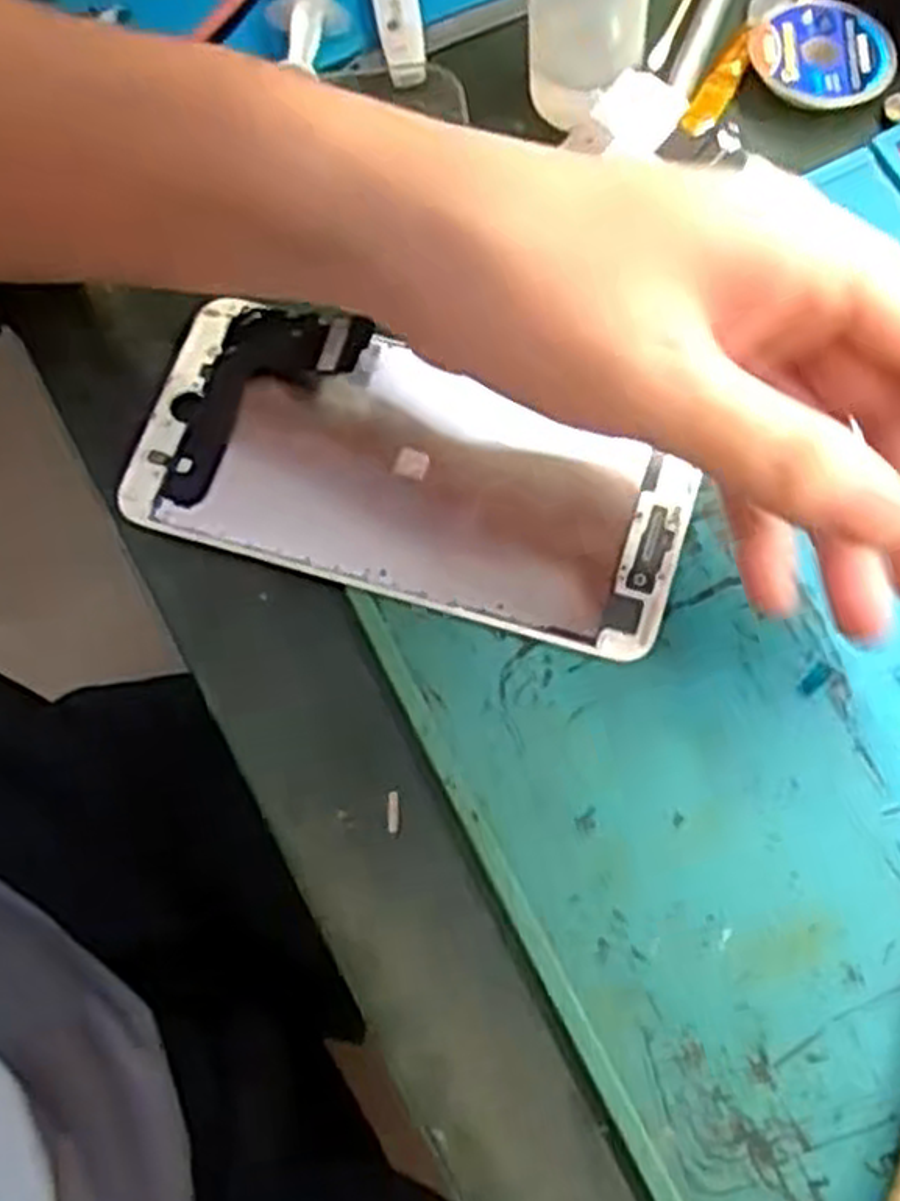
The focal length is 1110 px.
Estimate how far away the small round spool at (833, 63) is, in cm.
35.5
